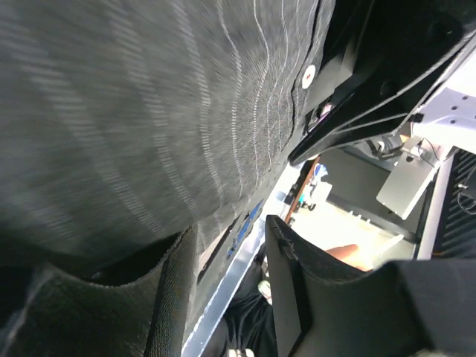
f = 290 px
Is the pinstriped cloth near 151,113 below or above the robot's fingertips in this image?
above

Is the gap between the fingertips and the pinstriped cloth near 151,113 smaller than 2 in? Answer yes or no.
no

